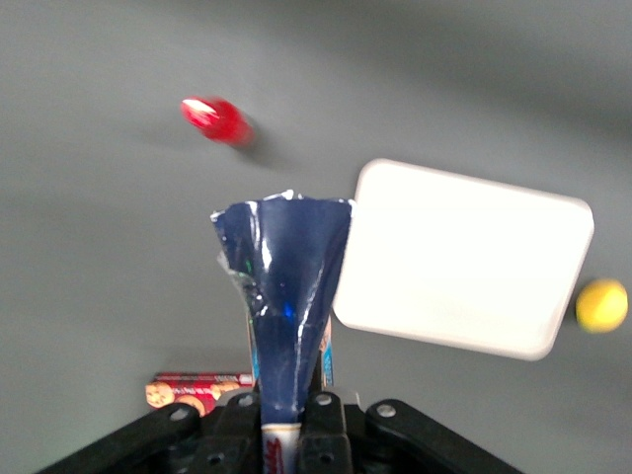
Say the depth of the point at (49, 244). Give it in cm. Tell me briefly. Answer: The camera sees the point at (49, 244) at a depth of 47.5 cm.
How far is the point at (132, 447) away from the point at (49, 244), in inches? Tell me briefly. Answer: The Euclidean distance from the point at (132, 447) to the point at (49, 244) measures 18.9 in.
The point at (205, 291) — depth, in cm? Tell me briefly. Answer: In this image, the depth of the point at (205, 291) is roughly 50.3 cm.
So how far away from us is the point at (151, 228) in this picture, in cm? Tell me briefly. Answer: The point at (151, 228) lies at roughly 48.0 cm from the camera.
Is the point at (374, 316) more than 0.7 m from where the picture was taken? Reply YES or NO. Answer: NO
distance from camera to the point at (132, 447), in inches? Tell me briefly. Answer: From the viewpoint of this photo, the point at (132, 447) is 3.8 in away.
